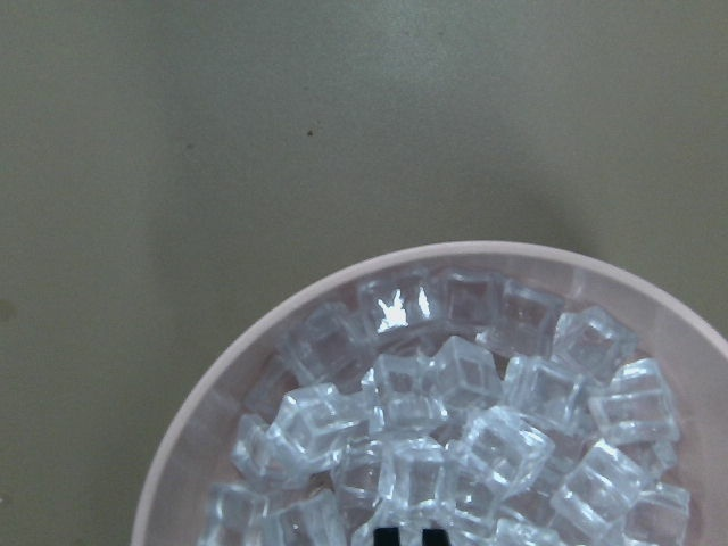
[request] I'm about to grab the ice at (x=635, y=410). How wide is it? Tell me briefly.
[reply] The span of the ice at (x=635, y=410) from edge to edge is 29 mm.
